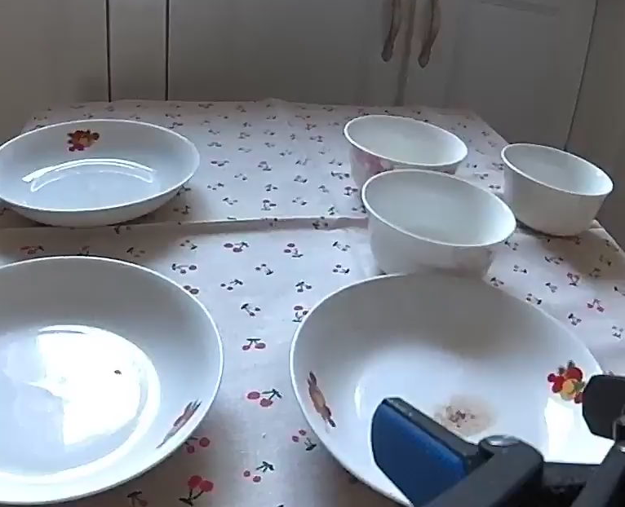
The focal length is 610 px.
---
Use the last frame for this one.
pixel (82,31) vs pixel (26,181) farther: pixel (82,31)
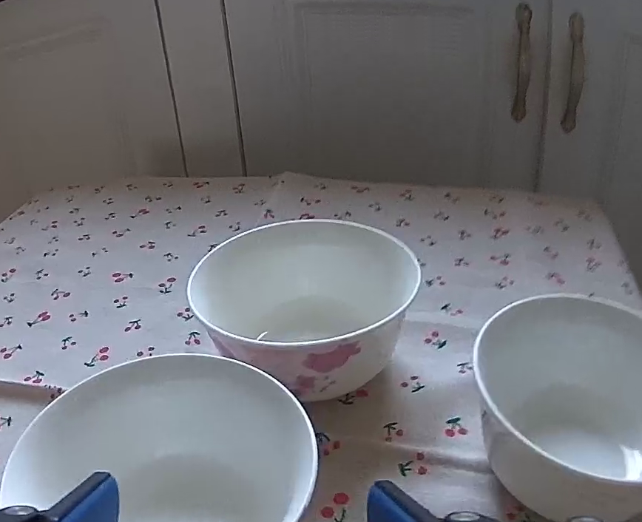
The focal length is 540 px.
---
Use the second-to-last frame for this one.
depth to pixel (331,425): 299 mm
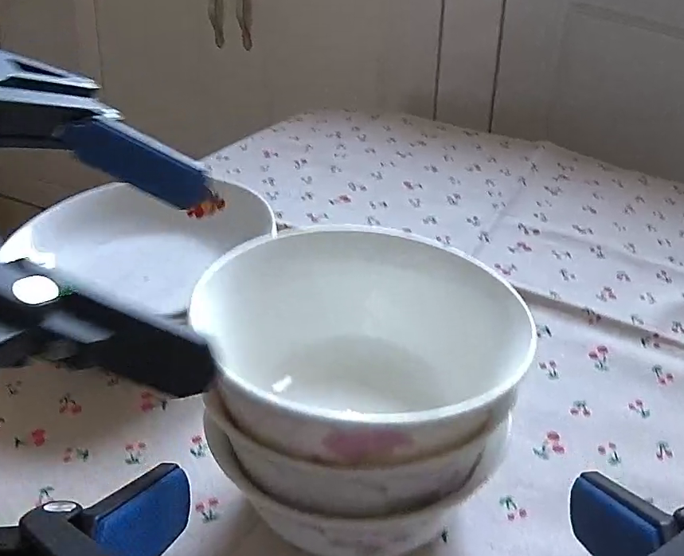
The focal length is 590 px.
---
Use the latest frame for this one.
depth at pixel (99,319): 125 mm
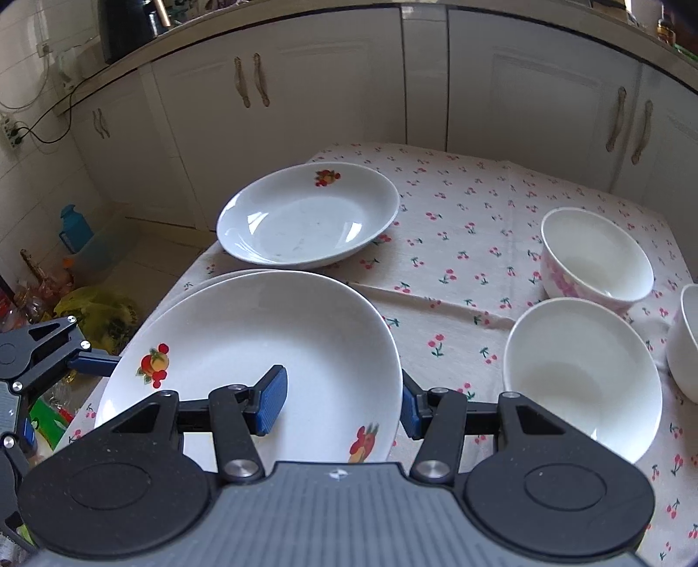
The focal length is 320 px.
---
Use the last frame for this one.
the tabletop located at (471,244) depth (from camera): 292 mm
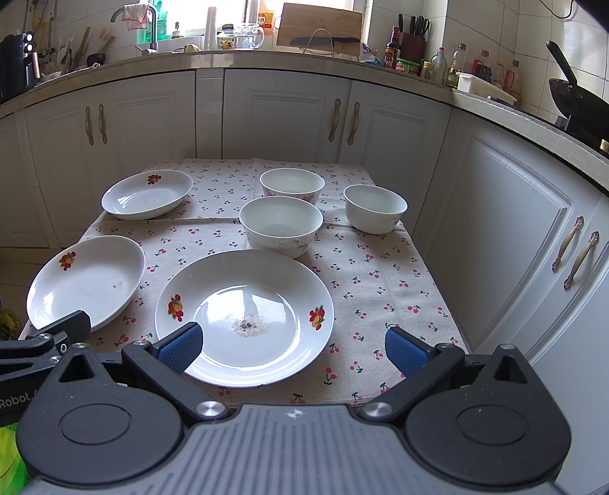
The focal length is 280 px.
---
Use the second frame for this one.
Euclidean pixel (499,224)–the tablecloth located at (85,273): 320 mm
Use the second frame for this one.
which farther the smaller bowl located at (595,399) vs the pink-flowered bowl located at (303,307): the pink-flowered bowl
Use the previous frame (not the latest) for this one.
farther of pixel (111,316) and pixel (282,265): pixel (111,316)
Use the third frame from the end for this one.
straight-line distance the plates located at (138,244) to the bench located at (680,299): 380 mm
